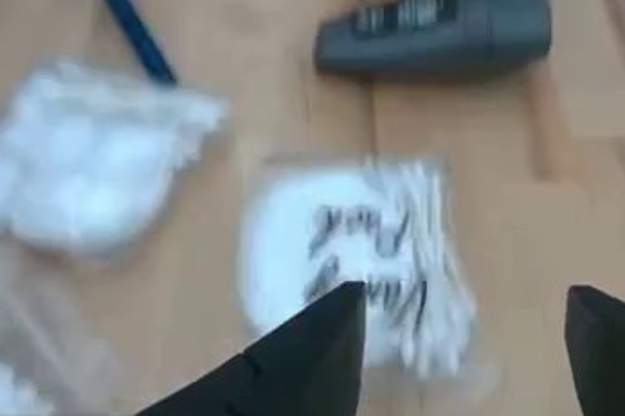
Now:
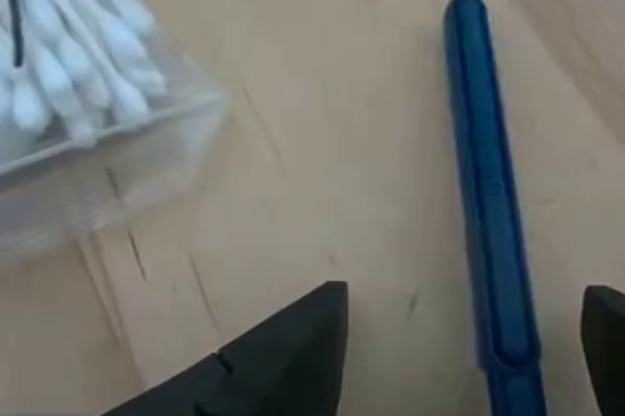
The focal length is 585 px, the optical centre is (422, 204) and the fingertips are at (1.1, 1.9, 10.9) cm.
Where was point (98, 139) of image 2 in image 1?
[427, 376]
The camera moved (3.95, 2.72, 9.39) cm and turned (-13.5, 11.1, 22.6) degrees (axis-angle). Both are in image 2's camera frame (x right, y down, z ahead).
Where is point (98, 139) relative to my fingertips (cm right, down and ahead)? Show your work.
Same point in image 1: (427, 376)
Lens distortion: small
Without the rotation = (427, 376) rotated by (13.5, -11.1, -22.6) degrees = (355, 245)
Parallax in x = 355 - 98 = 257 px
Pixels from centre = 355 - 422 = -67 px
Depth = (focal length * move right - pixels from centre * move ahead) / parallax = (585 * 3.95 - (-67) * 9.39) / 257 = (2310.75 - (-629.13)) / 257 = 2939.88 / 257 = 11.4 cm
Right of the camera = (x - centre x) * depth / focal length = (98 - 422) * 11.4 / 585 = -6.3 cm
Down from the camera = (y - centre y) * depth / focal length = (139 - 204) * 11.4 / 585 = -1.3 cm
Offset = (right, down, depth) - fingertips = (-6.3, -1.3, 11.4) - (1.1, 1.9, 10.9) = (-7.4, -3.2, 0.5) cm
Is that point where the fingertips would close? no
